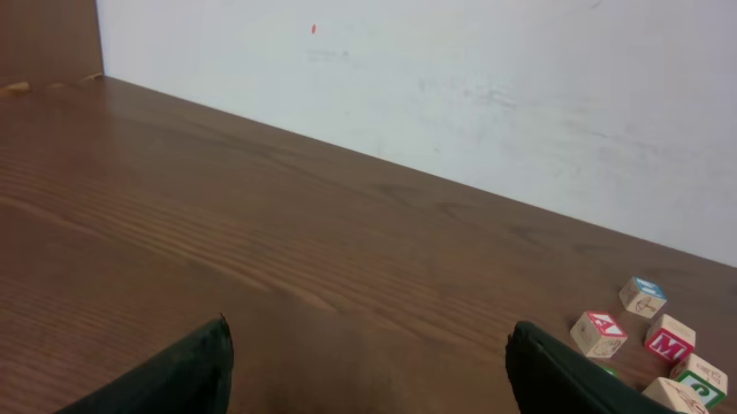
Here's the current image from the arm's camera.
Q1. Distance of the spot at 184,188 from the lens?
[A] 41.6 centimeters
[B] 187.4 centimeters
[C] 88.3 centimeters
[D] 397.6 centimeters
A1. A

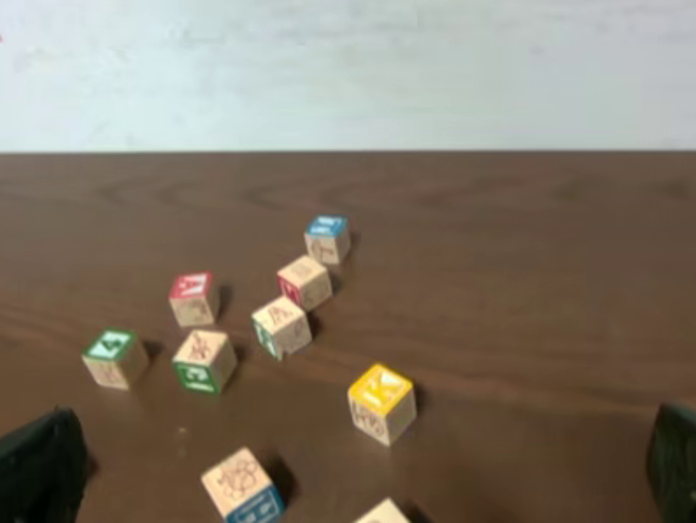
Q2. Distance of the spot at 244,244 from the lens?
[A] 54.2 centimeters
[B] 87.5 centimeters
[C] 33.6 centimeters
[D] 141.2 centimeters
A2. A

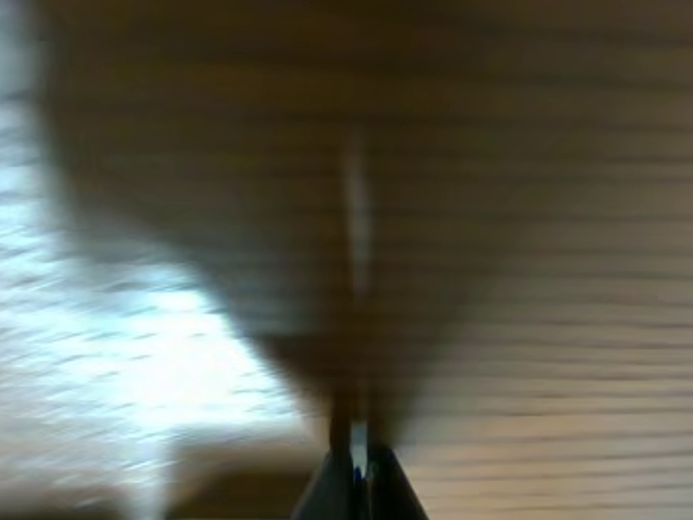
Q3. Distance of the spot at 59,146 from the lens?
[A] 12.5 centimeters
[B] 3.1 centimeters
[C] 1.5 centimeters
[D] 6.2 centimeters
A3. D

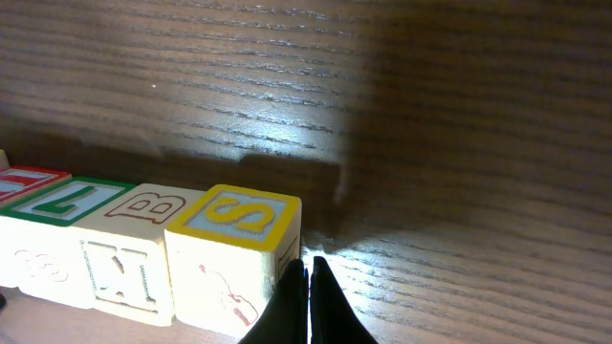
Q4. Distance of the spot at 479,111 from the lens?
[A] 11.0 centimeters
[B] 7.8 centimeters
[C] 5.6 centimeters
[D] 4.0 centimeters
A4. B

